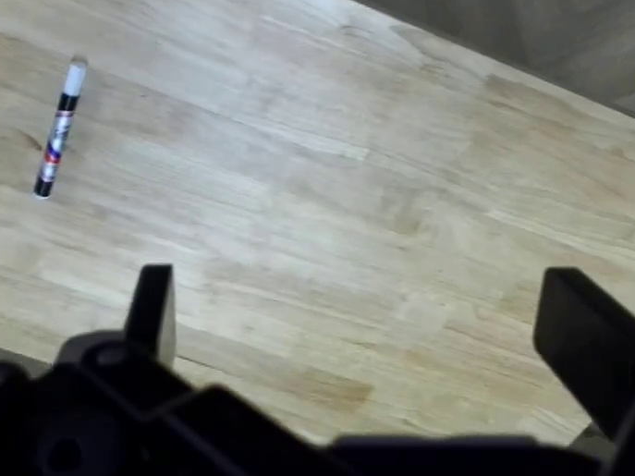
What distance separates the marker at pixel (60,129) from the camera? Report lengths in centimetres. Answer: In this image, the depth of the marker at pixel (60,129) is roughly 60.1cm.
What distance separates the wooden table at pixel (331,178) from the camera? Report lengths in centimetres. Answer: In this image, the depth of the wooden table at pixel (331,178) is roughly 66.2cm.
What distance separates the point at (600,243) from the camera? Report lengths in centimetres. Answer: In this image, the depth of the point at (600,243) is roughly 72.3cm.
